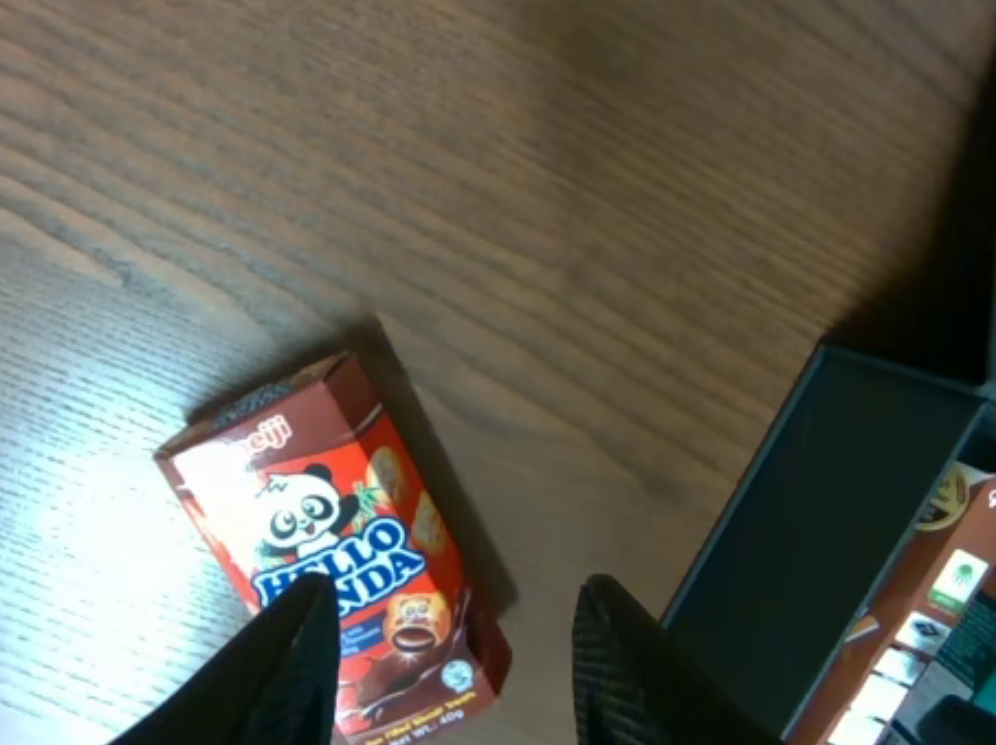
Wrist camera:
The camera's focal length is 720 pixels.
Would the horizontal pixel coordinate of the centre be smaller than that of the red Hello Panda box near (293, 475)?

no

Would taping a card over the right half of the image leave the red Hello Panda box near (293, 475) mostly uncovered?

yes

